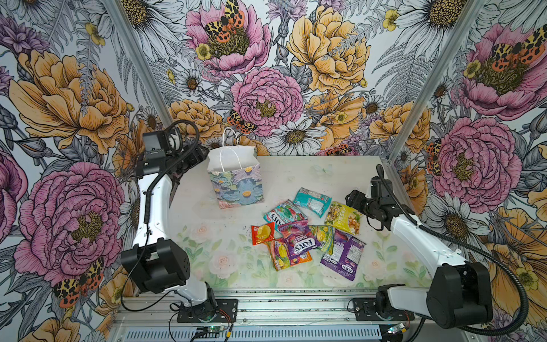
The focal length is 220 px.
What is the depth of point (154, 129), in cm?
98.7
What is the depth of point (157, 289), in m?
0.470
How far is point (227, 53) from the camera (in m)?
0.859
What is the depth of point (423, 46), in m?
0.840
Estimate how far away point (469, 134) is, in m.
0.769
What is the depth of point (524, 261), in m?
0.601
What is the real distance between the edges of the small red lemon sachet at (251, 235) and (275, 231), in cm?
10.3
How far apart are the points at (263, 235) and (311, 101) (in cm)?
65.2
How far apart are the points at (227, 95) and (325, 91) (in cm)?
44.7
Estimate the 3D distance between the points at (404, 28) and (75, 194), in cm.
120.1
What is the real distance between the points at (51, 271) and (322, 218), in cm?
88.7
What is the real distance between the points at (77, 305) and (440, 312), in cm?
90.8
